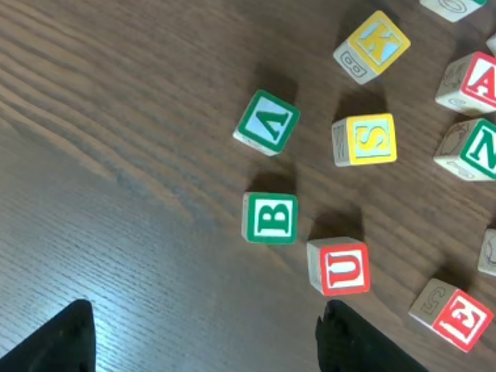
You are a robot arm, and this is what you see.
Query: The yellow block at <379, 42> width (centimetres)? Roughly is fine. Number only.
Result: 3
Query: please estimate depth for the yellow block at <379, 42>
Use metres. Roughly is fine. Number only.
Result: 0.26
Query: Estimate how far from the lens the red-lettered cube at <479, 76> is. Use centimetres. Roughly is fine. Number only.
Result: 27
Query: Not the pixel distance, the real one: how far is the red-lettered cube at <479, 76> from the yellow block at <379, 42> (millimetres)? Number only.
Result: 67
